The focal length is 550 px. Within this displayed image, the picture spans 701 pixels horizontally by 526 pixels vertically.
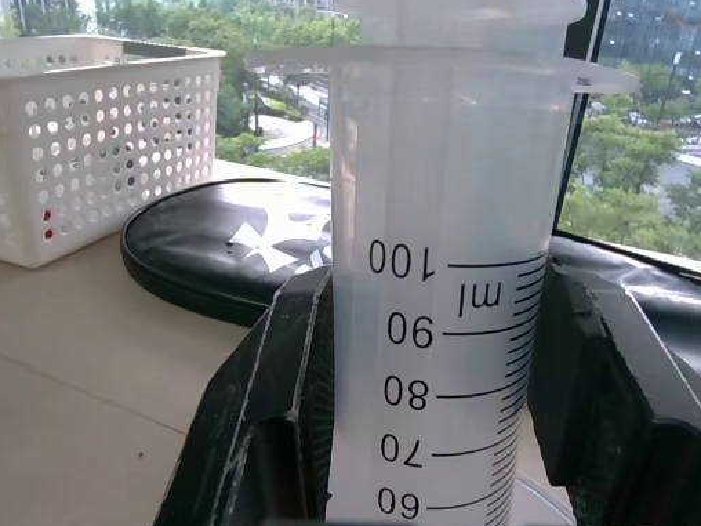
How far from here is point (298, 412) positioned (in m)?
0.061

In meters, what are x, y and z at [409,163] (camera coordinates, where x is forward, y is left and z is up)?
(0.074, -0.008, 0.013)

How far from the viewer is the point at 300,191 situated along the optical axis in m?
0.458

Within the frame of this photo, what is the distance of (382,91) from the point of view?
0.239 feet

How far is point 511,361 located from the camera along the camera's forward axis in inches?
3.28

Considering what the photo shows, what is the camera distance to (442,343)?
8.0 cm

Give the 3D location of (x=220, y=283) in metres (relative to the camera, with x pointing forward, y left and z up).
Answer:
(0.324, 0.076, -0.012)

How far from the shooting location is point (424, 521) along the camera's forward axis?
91 millimetres

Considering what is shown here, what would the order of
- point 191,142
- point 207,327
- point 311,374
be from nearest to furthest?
point 311,374 < point 207,327 < point 191,142

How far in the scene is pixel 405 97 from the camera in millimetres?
72

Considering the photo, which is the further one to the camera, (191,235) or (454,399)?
(191,235)

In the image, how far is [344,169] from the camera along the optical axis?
8.0 cm

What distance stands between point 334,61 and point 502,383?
5.4cm

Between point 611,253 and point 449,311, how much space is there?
0.383 meters

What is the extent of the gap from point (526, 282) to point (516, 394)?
0.020 m

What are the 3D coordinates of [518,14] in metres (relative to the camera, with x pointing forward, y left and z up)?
(0.071, -0.022, 0.033)

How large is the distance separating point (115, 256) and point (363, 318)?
1.168 ft

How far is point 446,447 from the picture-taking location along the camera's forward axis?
0.086 metres

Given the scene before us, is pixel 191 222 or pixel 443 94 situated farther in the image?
pixel 191 222

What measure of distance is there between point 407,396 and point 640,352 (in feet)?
0.110

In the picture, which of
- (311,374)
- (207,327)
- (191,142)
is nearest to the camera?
(311,374)

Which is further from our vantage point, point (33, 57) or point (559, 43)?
point (33, 57)
